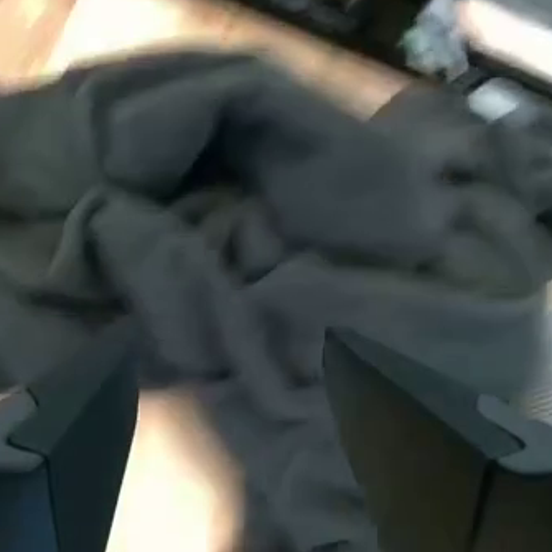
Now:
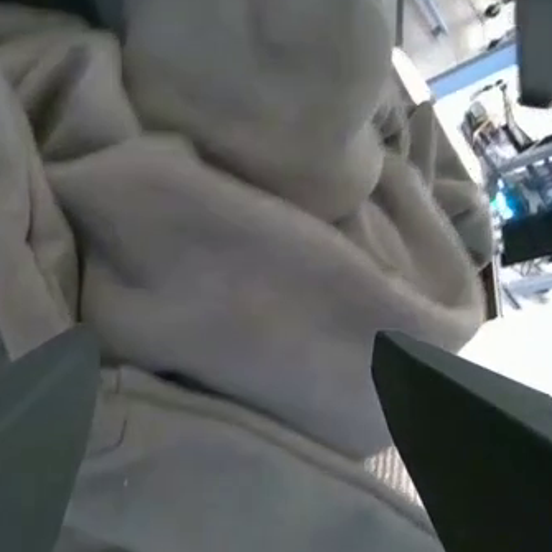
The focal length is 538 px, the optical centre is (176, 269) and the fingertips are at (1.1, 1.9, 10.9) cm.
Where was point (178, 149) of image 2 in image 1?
[310, 260]
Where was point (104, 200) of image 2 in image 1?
[277, 302]
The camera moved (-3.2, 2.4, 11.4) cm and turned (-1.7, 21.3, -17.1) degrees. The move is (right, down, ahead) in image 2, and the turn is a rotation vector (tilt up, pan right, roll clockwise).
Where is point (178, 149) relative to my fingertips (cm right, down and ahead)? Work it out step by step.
In image 1: (310, 260)
Lens distortion: small
Without the rotation = (310, 260) rotated by (1.7, -21.3, 17.1) degrees = (109, 254)
Parallax in y = 254 - 149 = 105 px
Pixels from centre = 254 - 269 = -15 px
Depth = (focal length × move down - pixels from centre × move ahead) / parallax = (538 × 2.4 - (-15) × 11.4) / 105 = (1291.2 - (-171)) / 105 = 1462.2 / 105 = 13.9 cm
Right of the camera = (x - centre x) × depth / focal length = (178 - 176) × 13.9 / 538 = 0.1 cm
Down from the camera = (y - centre y) × depth / focal length = (149 - 269) × 13.9 / 538 = -3.1 cm
From the fingertips = (right, down, depth) - fingertips = (0.1, -3.1, 13.9) - (1.1, 1.9, 10.9) = (-1.0, -5.0, 3.0) cm
Between the fingers? no
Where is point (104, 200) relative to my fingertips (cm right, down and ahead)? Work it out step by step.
In image 1: (277, 302)
Lens distortion: small
Without the rotation = (277, 302) rotated by (1.7, -21.3, 17.1) degrees = (66, 284)
Parallax in y = 284 - 200 = 84 px
Pixels from centre = 284 - 269 = 15 px
Depth = (focal length × move down - pixels from centre × move ahead) / parallax = (538 × 2.4 - 15 × 11.4) / 84 = (1291.2 - 171) / 84 = 1120.2 / 84 = 13.3 cm
Right of the camera = (x - centre x) × depth / focal length = (104 - 176) × 13.3 / 538 = -1.8 cm
Down from the camera = (y - centre y) × depth / focal length = (200 - 269) × 13.3 / 538 = -1.7 cm
From the fingertips = (right, down, depth) - fingertips = (-1.8, -1.7, 13.3) - (1.1, 1.9, 10.9) = (-2.9, -3.6, 2.4) cm
Between the fingers? no
